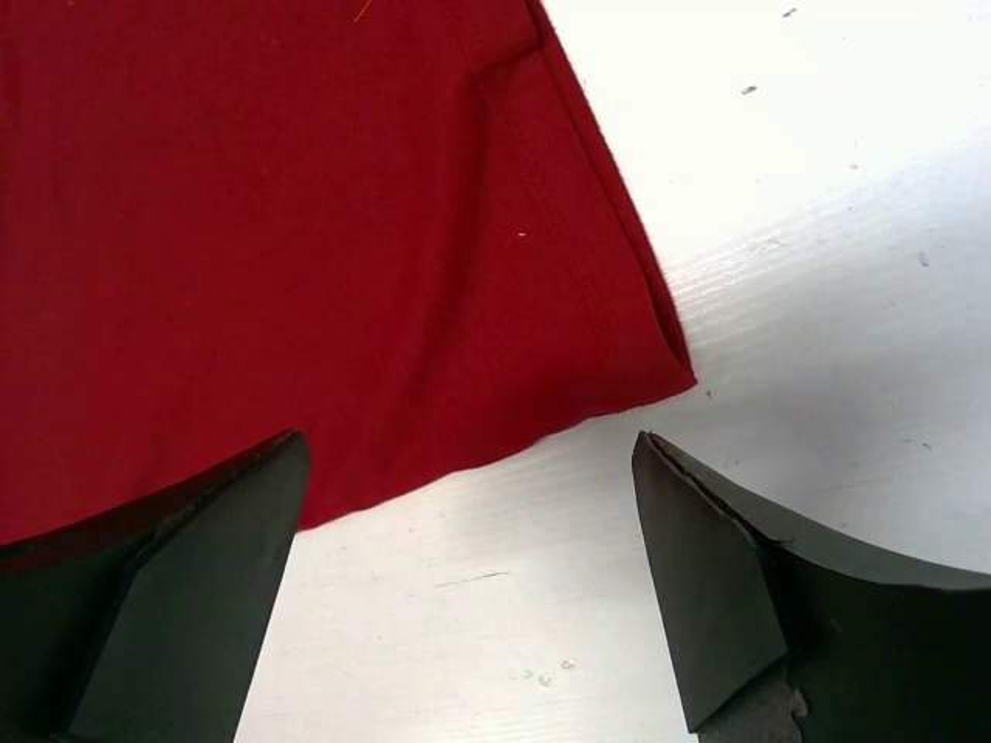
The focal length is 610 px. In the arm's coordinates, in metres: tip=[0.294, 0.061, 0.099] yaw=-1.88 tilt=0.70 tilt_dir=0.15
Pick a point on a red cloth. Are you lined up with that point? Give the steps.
Red cloth: at (287, 215)
Going straight down, the gripper lands at: (560, 368)
Gap right in the image ≈ -0.115 m
Gap up in the image ≈ 0.055 m
Image right, in the arm's axes = (cos(yaw), sin(yaw)) = (cos(-1.88), sin(-1.88)) = (-0.304, -0.953)
Image up, in the arm's axes = (-sin(yaw), cos(yaw)) = (0.953, -0.304)
Move = gap right * image right + gap up * image up = -0.115 * (-0.304, -0.953) + 0.055 * (0.953, -0.304) = (0.087, 0.093) m
Goal = tip + move = (0.294, 0.061) + (0.087, 0.093) = (0.381, 0.154) m
Length of the move = sqrt(0.087^2 + 0.093^2) = 0.127 m
Lined up (within 0.02 m)? 0.127 >= 0.02, so no
